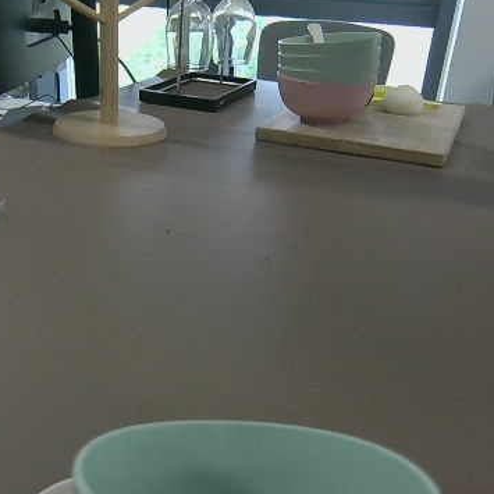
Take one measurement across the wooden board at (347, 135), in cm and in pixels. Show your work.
Actual size ~ 25.8 cm
Edges: (256, 135), (454, 135)
Apparent size = 454 - 256 = 198 px
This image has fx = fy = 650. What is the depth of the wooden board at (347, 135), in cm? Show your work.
Distance = focal length * actual size / apparent size = 650 * 25.8 / 198 = 84.7 cm
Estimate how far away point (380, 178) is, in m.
0.72
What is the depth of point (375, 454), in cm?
16.3
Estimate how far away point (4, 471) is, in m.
0.30
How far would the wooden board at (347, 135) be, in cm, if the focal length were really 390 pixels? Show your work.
Distance = focal length * actual size / apparent size = 390 * 25.8 / 198 = 50.8 cm
